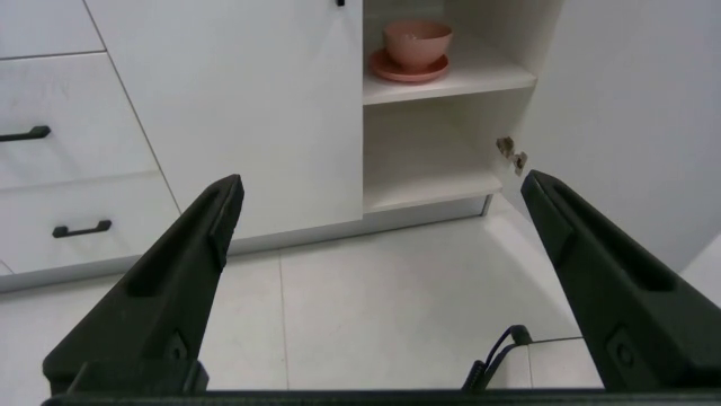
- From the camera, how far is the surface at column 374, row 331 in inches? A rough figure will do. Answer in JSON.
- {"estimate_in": 30}
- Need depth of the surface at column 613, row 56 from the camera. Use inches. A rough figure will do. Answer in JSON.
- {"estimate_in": 24}
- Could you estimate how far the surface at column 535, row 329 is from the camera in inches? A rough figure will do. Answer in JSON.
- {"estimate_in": 31}
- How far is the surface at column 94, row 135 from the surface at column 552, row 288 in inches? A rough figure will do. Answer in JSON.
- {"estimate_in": 38}
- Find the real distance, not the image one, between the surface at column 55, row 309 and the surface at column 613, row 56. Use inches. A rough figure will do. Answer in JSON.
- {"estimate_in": 47}
